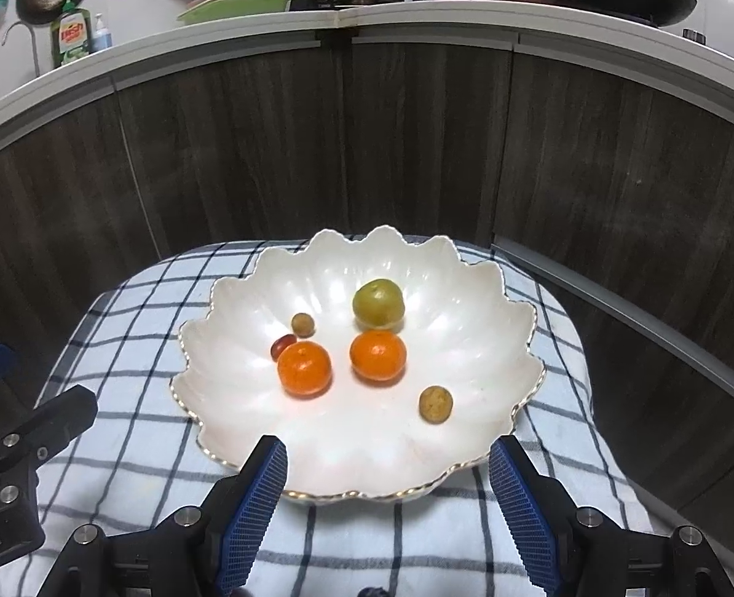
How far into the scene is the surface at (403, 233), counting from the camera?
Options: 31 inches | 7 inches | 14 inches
31 inches
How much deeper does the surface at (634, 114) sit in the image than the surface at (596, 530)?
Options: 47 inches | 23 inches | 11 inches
11 inches
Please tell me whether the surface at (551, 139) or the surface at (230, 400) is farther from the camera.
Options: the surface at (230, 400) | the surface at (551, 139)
the surface at (551, 139)
